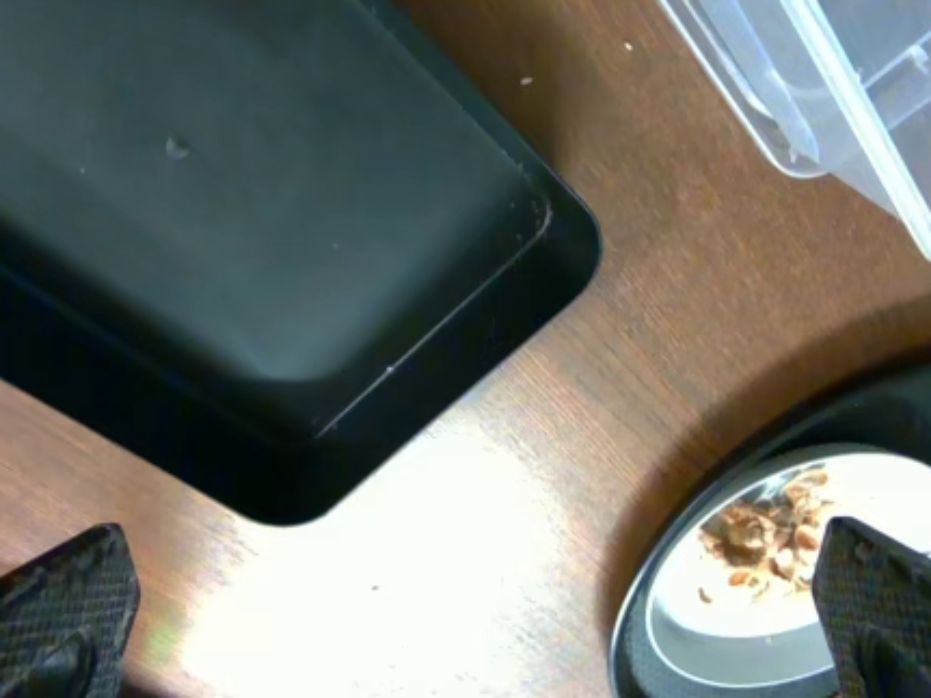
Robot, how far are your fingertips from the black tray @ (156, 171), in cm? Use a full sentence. Measured from the fingertips, the black tray @ (156, 171) is 22.4 cm away.
